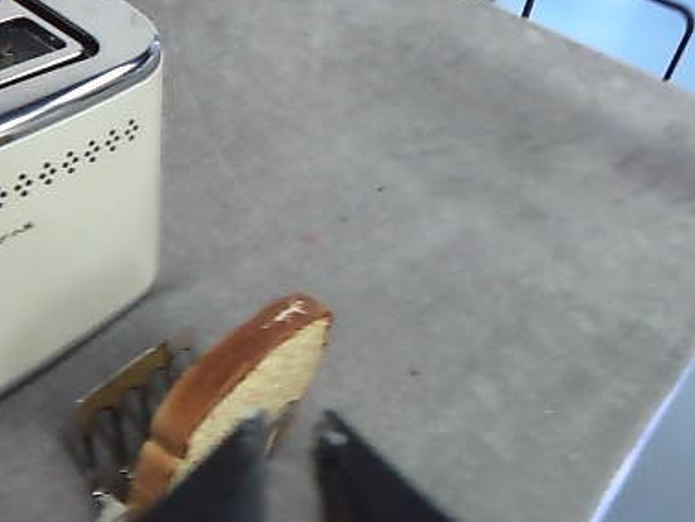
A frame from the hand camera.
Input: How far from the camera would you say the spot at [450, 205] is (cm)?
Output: 66.0 cm
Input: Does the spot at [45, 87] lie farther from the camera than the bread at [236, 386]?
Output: Yes
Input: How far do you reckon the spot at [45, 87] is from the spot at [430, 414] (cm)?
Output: 28.4 cm
